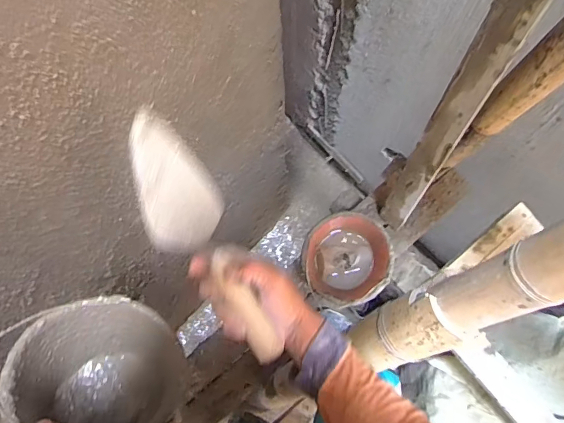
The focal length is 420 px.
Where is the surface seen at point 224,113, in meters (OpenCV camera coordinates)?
(-0.157, -0.267, 1.153)

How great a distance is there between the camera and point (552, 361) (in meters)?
1.59

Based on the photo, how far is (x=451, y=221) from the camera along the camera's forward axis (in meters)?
1.92

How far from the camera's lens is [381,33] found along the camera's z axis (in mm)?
1571

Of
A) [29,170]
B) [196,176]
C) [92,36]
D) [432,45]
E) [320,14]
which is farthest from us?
[320,14]

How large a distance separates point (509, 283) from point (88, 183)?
0.77 meters

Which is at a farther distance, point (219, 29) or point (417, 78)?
point (417, 78)

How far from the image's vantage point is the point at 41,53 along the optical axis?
56.6cm

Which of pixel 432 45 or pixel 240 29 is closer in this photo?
pixel 240 29

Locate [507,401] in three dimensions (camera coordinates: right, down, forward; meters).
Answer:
(0.713, 0.602, 1.334)

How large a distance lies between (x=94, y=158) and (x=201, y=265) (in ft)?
1.51

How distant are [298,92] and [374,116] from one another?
2.435 feet

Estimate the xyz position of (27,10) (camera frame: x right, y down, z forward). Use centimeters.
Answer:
(-31.0, -24.5, 51.4)

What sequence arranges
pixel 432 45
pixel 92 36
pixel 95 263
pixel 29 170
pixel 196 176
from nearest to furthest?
pixel 196 176, pixel 92 36, pixel 29 170, pixel 95 263, pixel 432 45

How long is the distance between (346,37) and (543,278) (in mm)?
1674

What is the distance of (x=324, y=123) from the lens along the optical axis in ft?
9.21

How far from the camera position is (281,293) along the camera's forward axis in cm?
45.6

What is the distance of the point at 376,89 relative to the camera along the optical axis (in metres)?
1.90

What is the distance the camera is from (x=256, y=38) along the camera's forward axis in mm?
1009

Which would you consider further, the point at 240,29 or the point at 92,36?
the point at 240,29

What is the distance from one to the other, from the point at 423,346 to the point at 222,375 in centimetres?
77.5

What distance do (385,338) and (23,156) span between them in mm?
629

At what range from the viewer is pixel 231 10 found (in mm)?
854
